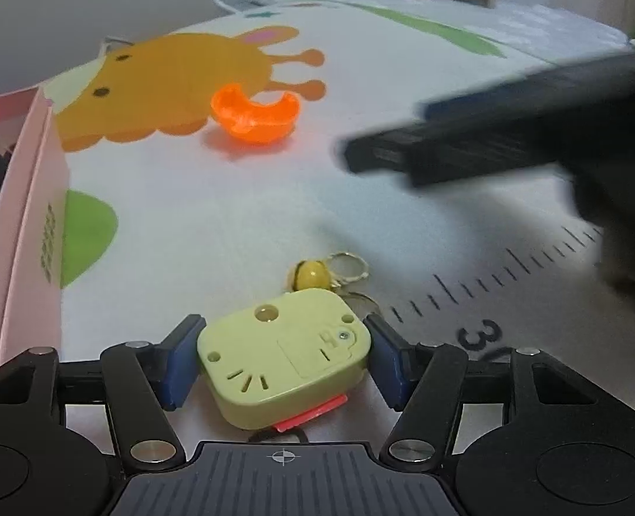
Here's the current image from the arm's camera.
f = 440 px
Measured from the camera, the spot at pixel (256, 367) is 12.5 centimeters away.
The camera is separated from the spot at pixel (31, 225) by 15.2 centimeters.
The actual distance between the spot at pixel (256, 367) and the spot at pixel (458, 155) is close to 9.0 centimeters.
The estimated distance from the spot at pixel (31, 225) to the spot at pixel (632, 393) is 27.4 centimeters.
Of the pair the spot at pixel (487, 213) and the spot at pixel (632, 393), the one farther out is the spot at pixel (487, 213).
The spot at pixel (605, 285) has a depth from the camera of 20.8 centimeters.
